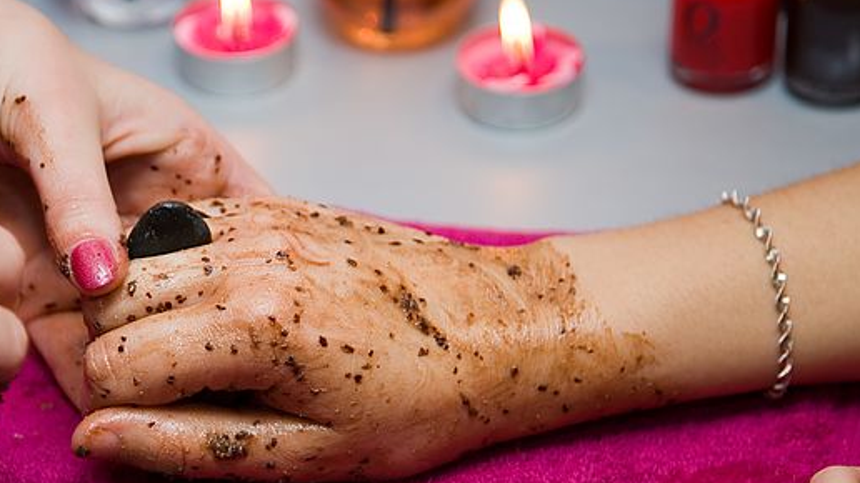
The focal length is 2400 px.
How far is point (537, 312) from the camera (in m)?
0.64
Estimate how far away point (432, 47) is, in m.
0.82
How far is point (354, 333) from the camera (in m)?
0.61
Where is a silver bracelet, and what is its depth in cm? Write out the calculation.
Pixel: (777, 290)
Endpoints: (747, 195), (789, 388)
Span in the image = sqrt((789 - 747)**2 + (388 - 195)**2) = 198 px
Actual span ~ 5.3 cm
Distance = focal length * actual span / span in the image = 2400 * 5.3 / 198 = 64.2 cm
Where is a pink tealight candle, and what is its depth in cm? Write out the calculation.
Pixel: (519, 70)
Endpoints: (459, 52), (579, 89)
Span in the image = sqrt((579 - 459)**2 + (89 - 52)**2) = 126 px
Actual span ~ 4.1 cm
Distance = focal length * actual span / span in the image = 2400 * 4.1 / 126 = 78.1 cm
